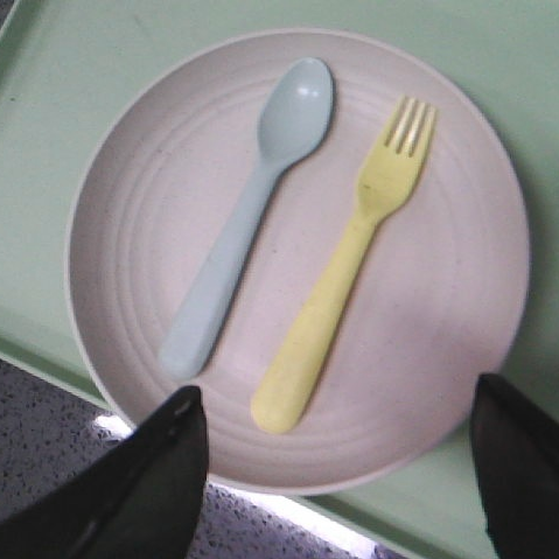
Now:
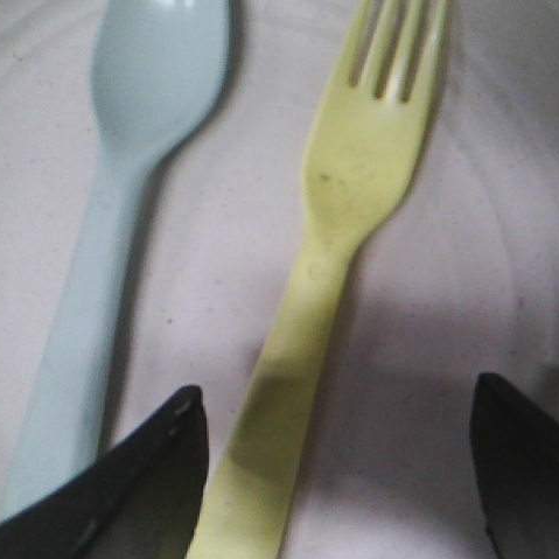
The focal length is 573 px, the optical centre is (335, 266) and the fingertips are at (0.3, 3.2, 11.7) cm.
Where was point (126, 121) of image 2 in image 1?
[272, 147]
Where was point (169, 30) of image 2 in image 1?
[301, 107]
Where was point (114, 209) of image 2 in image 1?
[260, 187]
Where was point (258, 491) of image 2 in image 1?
[307, 346]
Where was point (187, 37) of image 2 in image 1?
[309, 112]
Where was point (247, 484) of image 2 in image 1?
[302, 341]
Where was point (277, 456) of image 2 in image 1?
[321, 324]
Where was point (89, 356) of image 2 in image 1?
[233, 259]
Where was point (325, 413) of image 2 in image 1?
[349, 308]
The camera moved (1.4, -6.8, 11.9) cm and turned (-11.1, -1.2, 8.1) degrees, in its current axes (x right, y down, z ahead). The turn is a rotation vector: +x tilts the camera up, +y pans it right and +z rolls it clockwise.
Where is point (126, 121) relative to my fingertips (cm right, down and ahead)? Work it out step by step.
In image 1: (272, 147)
Lens distortion: small
With the camera's turn undone = (272, 147) rotated by (11.1, 1.2, -8.1) degrees = (255, 36)
Disparity in x = 255 - 126 = 129 px
Pixels from centre = 255 - 335 = -80 px
Depth = (focal length * move right - pixels from centre * move ahead) / disparity = (573 * 1.4 - (-80) * 11.9) / 129 = (802.2 - (-952)) / 129 = 1754.2 / 129 = 13.6 cm
Right of the camera = (x - centre x) * depth / focal length = (126 - 335) * 13.6 / 573 = -5.0 cm
Down from the camera = (y - centre y) * depth / focal length = (121 - 266) * 13.6 / 573 = -3.4 cm
From the fingertips = (right, down, depth) - fingertips = (-5.0, -3.4, 13.6) - (0.3, 3.2, 11.7) = (-5.3, -6.6, 1.9) cm
Between the fingers? no
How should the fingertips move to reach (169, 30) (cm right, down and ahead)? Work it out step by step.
In image 1: (301, 107)
Lens distortion: small
With the camera's turn undone = (301, 107) rotated by (11.1, 1.2, -8.1) degrees = (279, -14)
Disparity in x = 279 - 169 = 110 px
Pixels from centre = 279 - 335 = -56 px
Depth = (focal length * move right - pixels from centre * move ahead) / disparity = (573 * 1.4 - (-56) * 11.9) / 110 = (802.2 - (-666.4)) / 110 = 1468.6 / 110 = 13.4 cm
Right of the camera = (x - centre x) * depth / focal length = (169 - 335) * 13.4 / 573 = -3.9 cm
Down from the camera = (y - centre y) * depth / focal length = (30 - 266) * 13.4 / 573 = -5.5 cm
From the fingertips = (right, down, depth) - fingertips = (-3.9, -5.5, 13.4) - (0.3, 3.2, 11.7) = (-4.2, -8.7, 1.7) cm
Between the fingers? no
